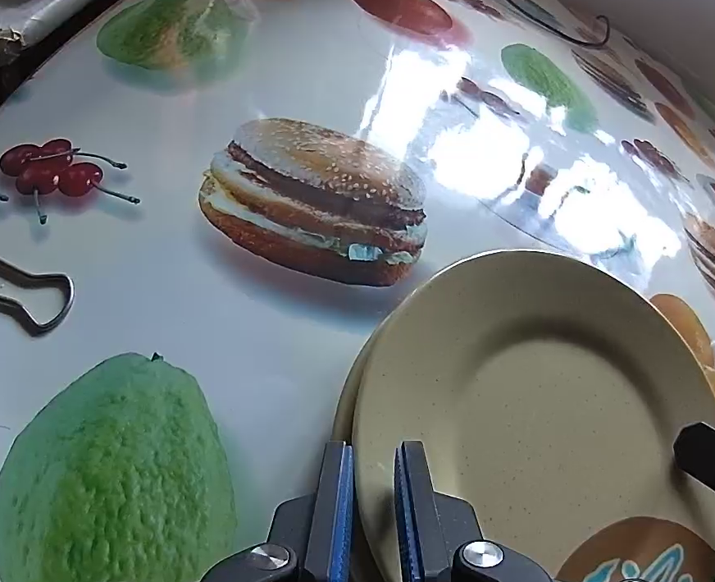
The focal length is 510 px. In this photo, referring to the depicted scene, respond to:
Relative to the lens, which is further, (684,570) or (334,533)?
(684,570)

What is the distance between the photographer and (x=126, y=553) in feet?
0.38

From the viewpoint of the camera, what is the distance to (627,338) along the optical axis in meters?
0.17

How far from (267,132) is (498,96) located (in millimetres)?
169

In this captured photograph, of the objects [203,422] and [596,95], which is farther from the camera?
[596,95]

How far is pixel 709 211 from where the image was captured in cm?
35.2

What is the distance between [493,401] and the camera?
14.9 centimetres

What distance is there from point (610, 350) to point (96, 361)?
17.8 centimetres

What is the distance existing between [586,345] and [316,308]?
9.9 cm

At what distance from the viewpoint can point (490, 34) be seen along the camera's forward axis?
36.3 cm

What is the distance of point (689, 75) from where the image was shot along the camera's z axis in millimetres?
584

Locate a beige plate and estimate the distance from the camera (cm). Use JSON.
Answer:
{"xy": [544, 419], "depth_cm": 15.1}

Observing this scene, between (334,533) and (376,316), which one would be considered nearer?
(334,533)

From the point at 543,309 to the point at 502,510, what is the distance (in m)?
0.07

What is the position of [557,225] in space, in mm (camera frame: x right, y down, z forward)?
(106, -36, 252)

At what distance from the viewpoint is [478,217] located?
0.23 meters

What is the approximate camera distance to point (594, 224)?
266 mm

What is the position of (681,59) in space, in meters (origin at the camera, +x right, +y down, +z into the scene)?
(0.471, -0.352, 0.572)
